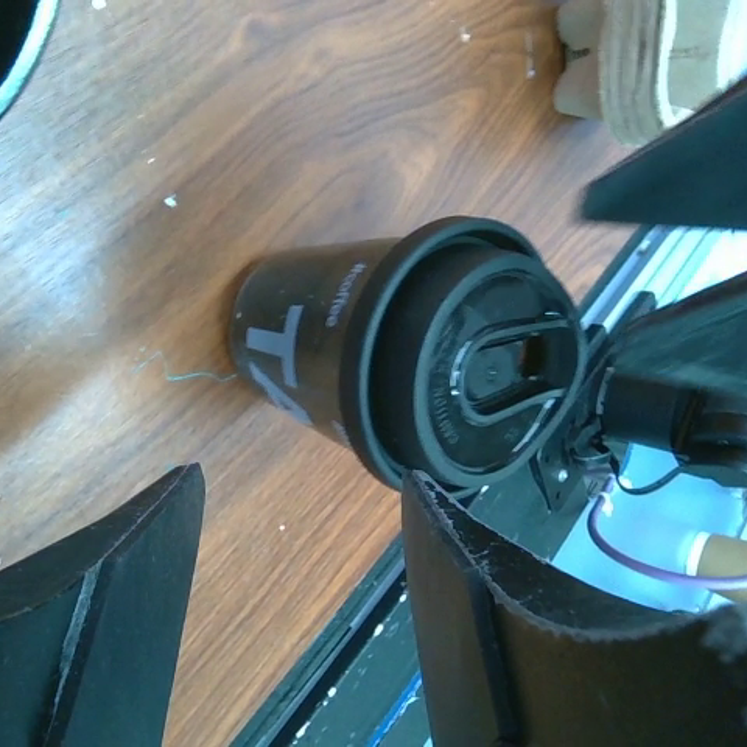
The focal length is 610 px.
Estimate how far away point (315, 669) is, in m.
0.322
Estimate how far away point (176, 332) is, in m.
0.230
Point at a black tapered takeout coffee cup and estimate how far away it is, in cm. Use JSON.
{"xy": [428, 349], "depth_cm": 16.0}
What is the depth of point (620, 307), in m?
0.476
